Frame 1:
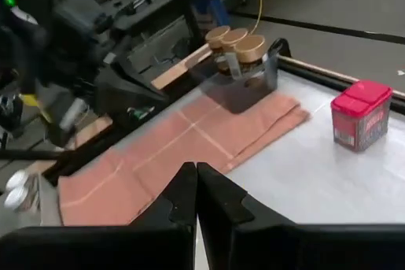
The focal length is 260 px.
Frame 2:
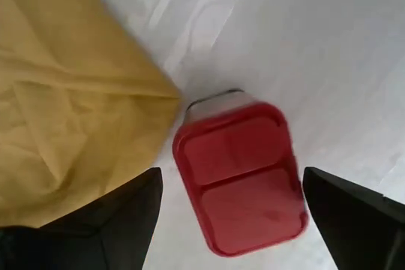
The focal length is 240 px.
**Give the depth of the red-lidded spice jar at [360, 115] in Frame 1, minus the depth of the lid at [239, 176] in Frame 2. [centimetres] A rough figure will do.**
23 centimetres

